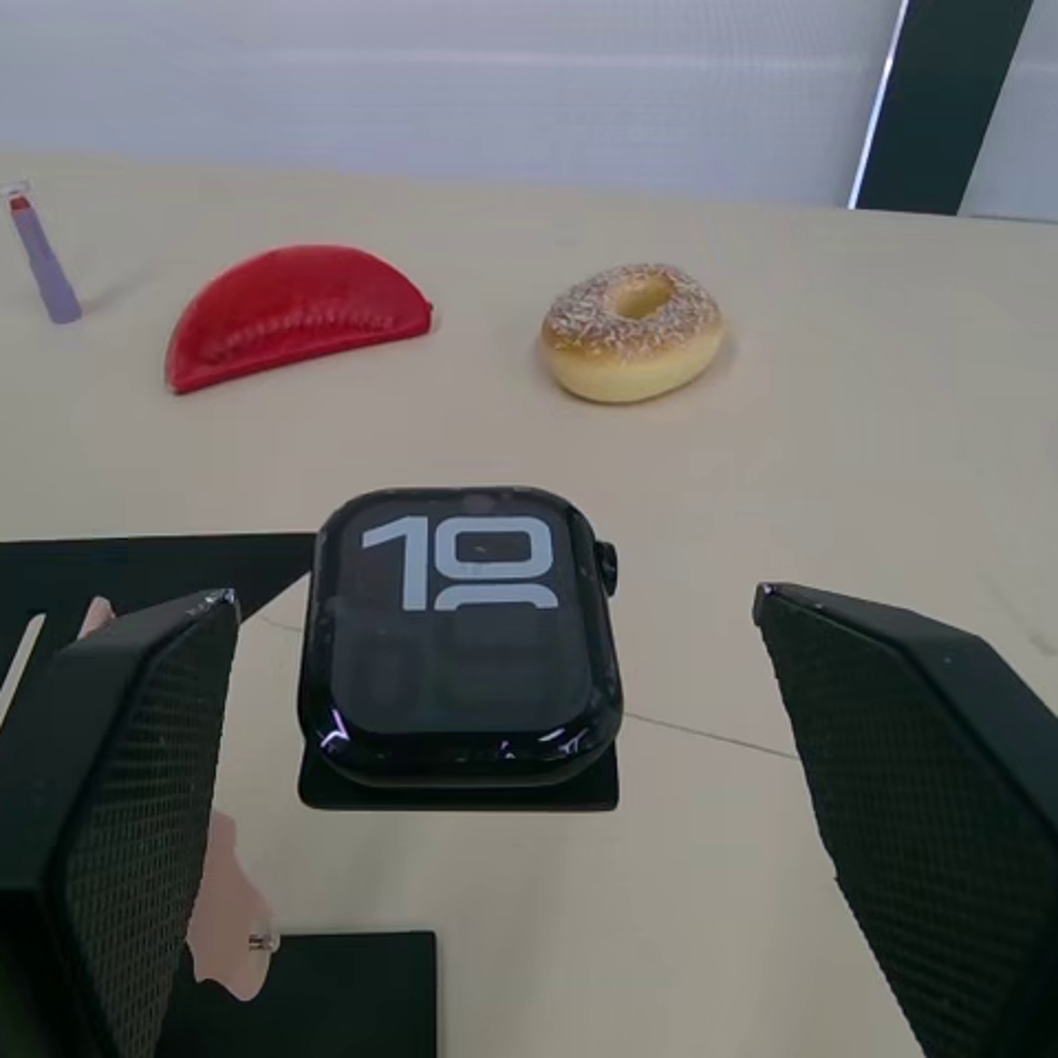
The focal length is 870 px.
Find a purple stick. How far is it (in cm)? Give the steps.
Pixel: (42, 252)
Endpoints: (7, 185), (71, 323)
Span in the image = √((71 − 7)² + (323 − 185)²) = 152 px
Real span ≈ 8.2 cm
Distance from the camera = focal length × real span / span in the image = 870 × 8.2 / 152 = 46.9 cm
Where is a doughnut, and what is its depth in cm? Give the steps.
Pixel: (631, 331)
Endpoints: (552, 373), (708, 296)
Span in the image = √((708 − 552)² + (373 − 296)²) = 174 px
Real span ≈ 8.4 cm
Distance from the camera = focal length × real span / span in the image = 870 × 8.4 / 174 = 42.0 cm
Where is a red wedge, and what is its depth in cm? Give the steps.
Pixel: (289, 309)
Endpoints: (171, 336), (407, 277)
Span in the image = √((407 − 171)² + (336 − 277)²) = 243 px
Real span ≈ 12.9 cm
Distance from the camera = focal length × real span / span in the image = 870 × 12.9 / 243 = 46.2 cm
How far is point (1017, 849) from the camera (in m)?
0.061
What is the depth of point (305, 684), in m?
0.094
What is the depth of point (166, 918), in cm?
7.9
